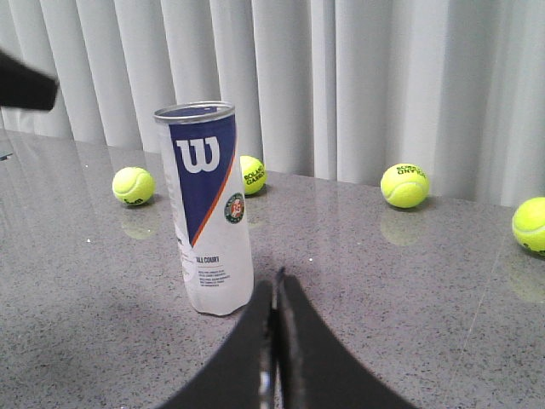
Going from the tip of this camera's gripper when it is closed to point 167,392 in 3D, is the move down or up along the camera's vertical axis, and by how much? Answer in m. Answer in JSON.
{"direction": "down", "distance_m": 0.129}

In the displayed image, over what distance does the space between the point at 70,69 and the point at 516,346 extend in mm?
1094

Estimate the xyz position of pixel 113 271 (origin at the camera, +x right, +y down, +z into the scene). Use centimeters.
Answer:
(-19.5, 9.6, 52.7)

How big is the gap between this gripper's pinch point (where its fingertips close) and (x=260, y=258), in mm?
416

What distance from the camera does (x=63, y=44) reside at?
1035mm

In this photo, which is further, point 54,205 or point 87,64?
point 87,64

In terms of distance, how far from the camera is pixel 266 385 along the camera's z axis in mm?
69

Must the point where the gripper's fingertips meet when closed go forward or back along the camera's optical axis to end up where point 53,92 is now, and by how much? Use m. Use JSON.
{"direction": "forward", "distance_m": 0.182}

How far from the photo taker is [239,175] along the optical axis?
0.39 m

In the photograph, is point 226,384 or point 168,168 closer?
point 226,384

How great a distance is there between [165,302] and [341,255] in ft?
0.71

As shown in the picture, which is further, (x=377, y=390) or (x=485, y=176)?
(x=485, y=176)

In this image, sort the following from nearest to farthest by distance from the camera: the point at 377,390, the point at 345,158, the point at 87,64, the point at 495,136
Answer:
the point at 377,390 < the point at 495,136 < the point at 345,158 < the point at 87,64

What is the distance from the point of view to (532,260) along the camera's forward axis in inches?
18.99

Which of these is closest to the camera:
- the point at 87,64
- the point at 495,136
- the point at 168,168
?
the point at 168,168

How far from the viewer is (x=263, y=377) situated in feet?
0.23

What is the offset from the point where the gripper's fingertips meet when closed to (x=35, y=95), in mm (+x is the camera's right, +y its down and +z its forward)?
(-165, -100, 175)

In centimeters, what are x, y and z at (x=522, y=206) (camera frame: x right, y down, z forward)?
(29.7, 1.4, 49.7)

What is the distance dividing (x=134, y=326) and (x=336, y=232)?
28.7 centimetres

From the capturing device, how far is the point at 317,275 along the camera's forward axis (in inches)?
19.03

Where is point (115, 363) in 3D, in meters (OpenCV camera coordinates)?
(-0.139, 0.152, 0.381)

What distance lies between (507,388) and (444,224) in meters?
0.28

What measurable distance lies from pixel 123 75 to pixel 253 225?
0.58 m

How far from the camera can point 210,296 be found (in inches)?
16.37

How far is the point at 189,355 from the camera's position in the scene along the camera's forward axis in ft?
1.25

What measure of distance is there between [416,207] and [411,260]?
15.5cm

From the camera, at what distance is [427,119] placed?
63.4 centimetres
